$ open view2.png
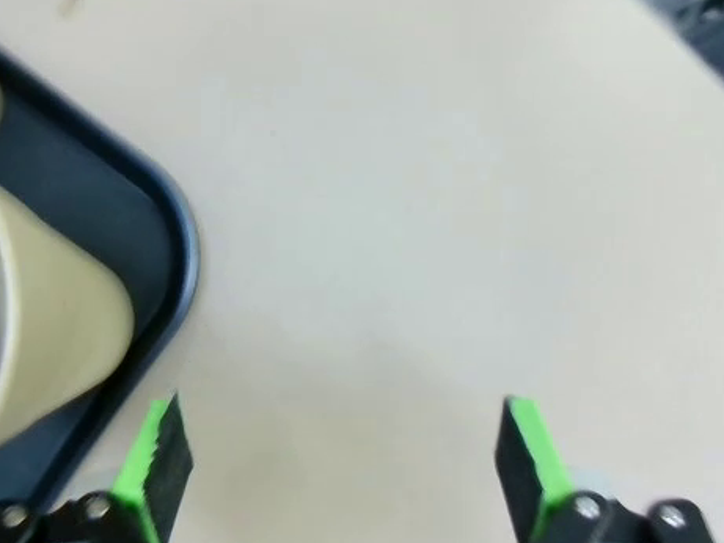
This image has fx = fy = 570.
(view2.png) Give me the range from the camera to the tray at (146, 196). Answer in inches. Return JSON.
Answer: {"value_in": 10.1}
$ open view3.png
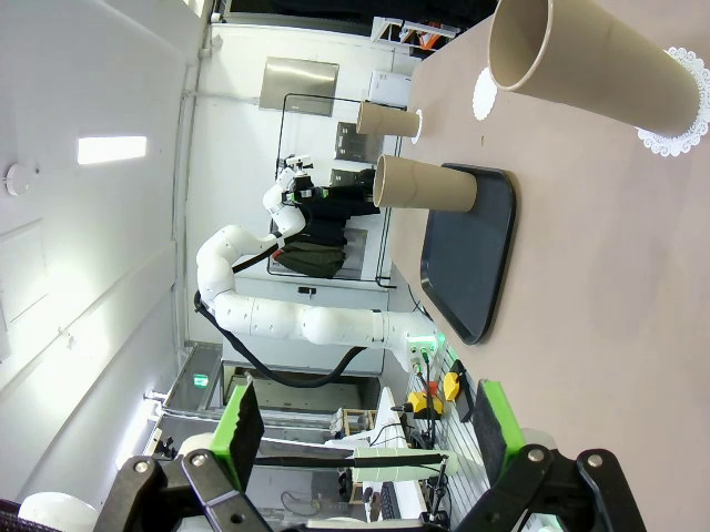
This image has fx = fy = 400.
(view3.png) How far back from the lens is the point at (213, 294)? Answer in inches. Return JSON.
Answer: {"value_in": 43.2}
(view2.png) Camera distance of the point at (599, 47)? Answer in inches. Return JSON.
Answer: {"value_in": 12.4}
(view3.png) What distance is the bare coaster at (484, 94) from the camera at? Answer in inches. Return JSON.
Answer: {"value_in": 24.0}
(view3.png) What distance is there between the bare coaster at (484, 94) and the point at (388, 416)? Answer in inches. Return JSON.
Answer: {"value_in": 42.6}
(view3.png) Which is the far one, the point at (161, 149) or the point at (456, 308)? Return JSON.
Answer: {"value": "point at (161, 149)"}
